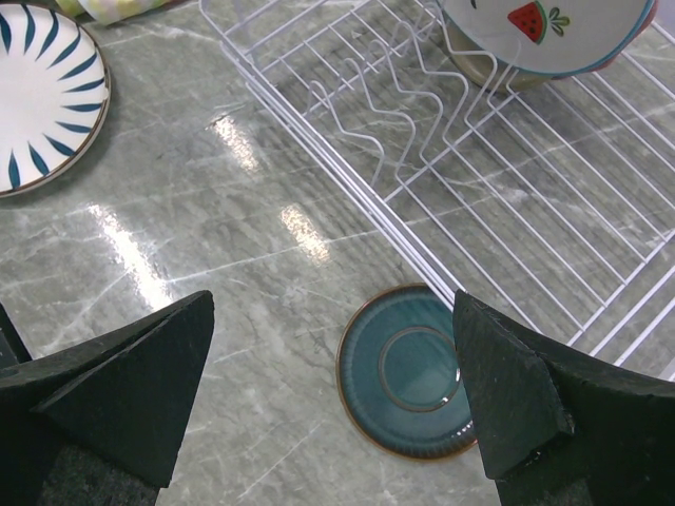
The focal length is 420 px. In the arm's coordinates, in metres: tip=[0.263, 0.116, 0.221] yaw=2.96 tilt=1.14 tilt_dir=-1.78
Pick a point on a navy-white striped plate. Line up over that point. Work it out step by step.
Navy-white striped plate: at (42, 95)
Where the gripper would land: (331, 337)
Error right in the picture ~ -0.279 m
Error up in the picture ~ 0.225 m
Picture right, in the arm's axes = (cos(yaw), sin(yaw)) = (cos(2.96), sin(2.96)) = (-0.984, 0.181)
Picture up, in the arm's axes = (-sin(yaw), cos(yaw)) = (-0.181, -0.984)
Move = error right * picture right + error up * picture up = -0.279 * (-0.984, 0.181) + 0.225 * (-0.181, -0.984) = (0.234, -0.272) m
Goal = tip + move = (0.263, 0.116) + (0.234, -0.272) = (0.497, -0.156) m
Length of the move = sqrt(0.234**2 + (-0.272)**2) = 0.359 m
Lined up before the move (within 0.02 m)? 0.359 >= 0.02, so no
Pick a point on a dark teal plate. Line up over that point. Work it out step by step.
Dark teal plate: at (406, 369)
Where the gripper would land: (331, 337)
Error right in the picture ~ 0.063 m
Error up in the picture ~ -0.026 m
Picture right, in the arm's axes = (cos(yaw), sin(yaw)) = (cos(2.96), sin(2.96)) = (-0.984, 0.181)
Picture up, in the arm's axes = (-sin(yaw), cos(yaw)) = (-0.181, -0.984)
Move = error right * picture right + error up * picture up = 0.063 * (-0.984, 0.181) + (-0.026) * (-0.181, -0.984) = (-0.057, 0.037) m
Goal = tip + move = (0.263, 0.116) + (-0.057, 0.037) = (0.206, 0.153) m
Length of the move = sqrt((-0.057)**2 + 0.037**2) = 0.068 m
Lined up before the move (within 0.02 m)? 0.068 >= 0.02, so no
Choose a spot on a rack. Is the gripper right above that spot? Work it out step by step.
Rack: at (507, 168)
Where the gripper would land: (331, 337)
Error right in the picture ~ 0.169 m
Error up in the picture ~ 0.161 m
Picture right, in the arm's axes = (cos(yaw), sin(yaw)) = (cos(2.96), sin(2.96)) = (-0.984, 0.181)
Picture up, in the arm's axes = (-sin(yaw), cos(yaw)) = (-0.181, -0.984)
Move = error right * picture right + error up * picture up = 0.169 * (-0.984, 0.181) + 0.161 * (-0.181, -0.984) = (-0.195, -0.128) m
Goal = tip + move = (0.263, 0.116) + (-0.195, -0.128) = (0.068, -0.012) m
Length of the move = sqrt((-0.195)**2 + (-0.128)**2) = 0.233 m
Lined up (within 0.02 m)? 0.233 >= 0.02, so no
